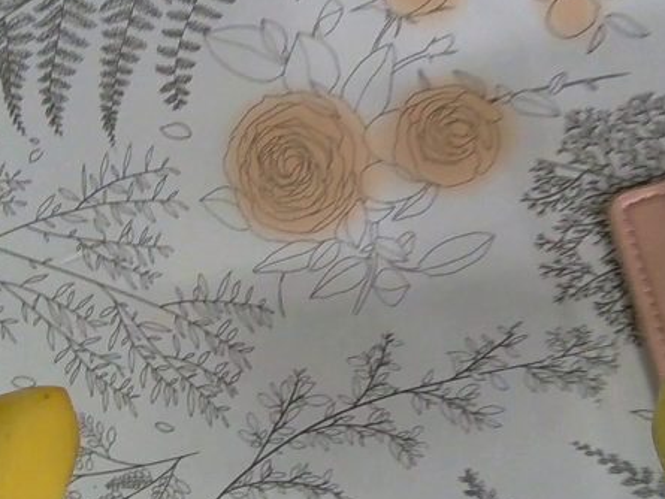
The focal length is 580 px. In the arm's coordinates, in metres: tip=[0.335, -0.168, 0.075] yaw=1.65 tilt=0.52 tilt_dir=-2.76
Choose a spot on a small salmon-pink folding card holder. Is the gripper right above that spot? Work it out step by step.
Small salmon-pink folding card holder: pixel (662, 221)
Going straight down, the gripper lands at: (401, 336)
Error right in the picture ~ 0.062 m
Error up in the picture ~ 0.028 m
Picture right, in the arm's axes = (cos(yaw), sin(yaw)) = (cos(1.65), sin(1.65)) = (-0.079, 0.997)
Picture up, in the arm's axes = (-sin(yaw), cos(yaw)) = (-0.997, -0.079)
Move = error right * picture right + error up * picture up = 0.062 * (-0.079, 0.997) + 0.028 * (-0.997, -0.079) = (-0.033, 0.060) m
Goal = tip + move = (0.335, -0.168) + (-0.033, 0.060) = (0.302, -0.108) m
Length of the move = sqrt((-0.033)**2 + 0.060**2) = 0.068 m
Lined up (within 0.02 m)? 0.068 >= 0.02, so no
